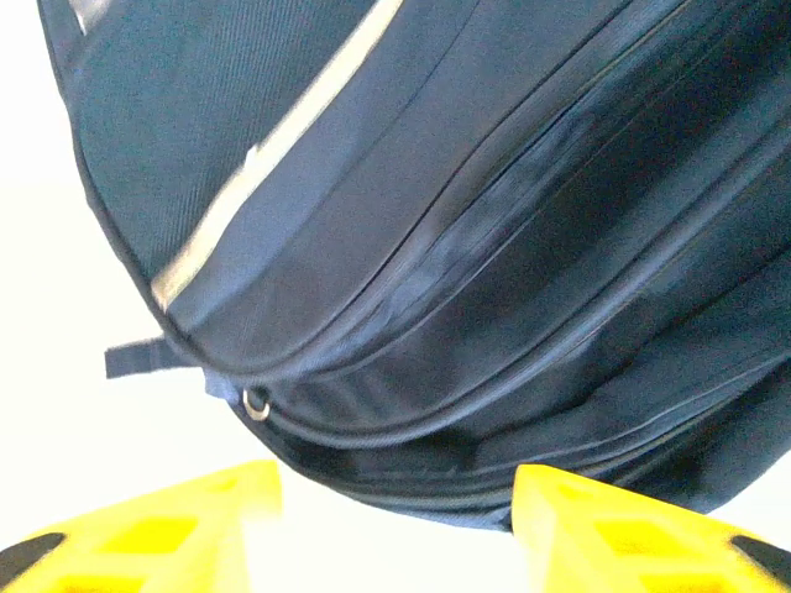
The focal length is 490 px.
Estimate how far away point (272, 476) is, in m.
0.087
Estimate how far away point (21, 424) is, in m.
0.396
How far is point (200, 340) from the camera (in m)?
0.160
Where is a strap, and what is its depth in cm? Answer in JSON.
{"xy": [152, 355], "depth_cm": 33.4}
